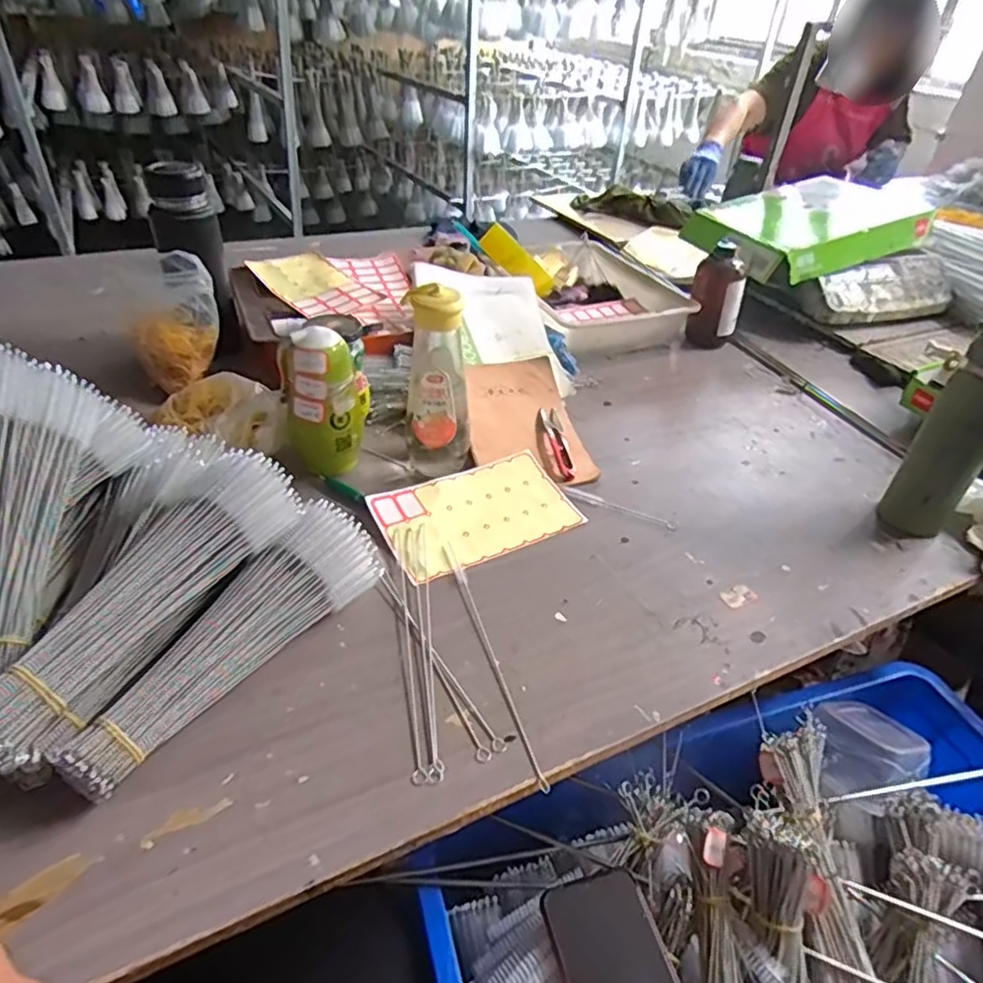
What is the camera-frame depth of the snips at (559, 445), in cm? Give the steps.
Opposite edges: (543, 408), (567, 482)
Physical size parallel to the image plane ≈ 9.2 cm
Size in pixels = sqrt((567 - 543)^2 + (482 - 408)^2) = 78 px
Focal length ≈ 640 px
Depth = focal length * physical size / size in pixels = 640 * 9.2 / 78 = 75.5 cm
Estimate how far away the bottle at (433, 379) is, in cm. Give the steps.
Opposite edges: (436, 283), (435, 477)
Physical size parallel to the image plane ≈ 20.4 cm
Size in pixels = sqrt((436 - 435)^2 + (477 - 283)^2) = 194 px
Depth = focal length * physical size / size in pixels = 640 * 20.4 / 194 = 67.3 cm
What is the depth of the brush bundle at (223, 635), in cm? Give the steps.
Opposite edges: (359, 524), (87, 798)
Physical size parallel to the image plane ≈ 29.2 cm
Size in pixels = sqrt((359 - 87)^2 + (798 - 524)^2) = 386 px
Depth = focal length * physical size / size in pixels = 640 * 29.2 / 386 = 48.4 cm
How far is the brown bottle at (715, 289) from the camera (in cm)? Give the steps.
Opposite edges: (728, 240), (706, 349)
Physical size parallel to the image plane ≈ 17.6 cm
Size in pixels = sqrt((728 - 706)^2 + (349 - 240)^2) = 111 px
Depth = focal length * physical size / size in pixels = 640 * 17.6 / 111 = 101.5 cm
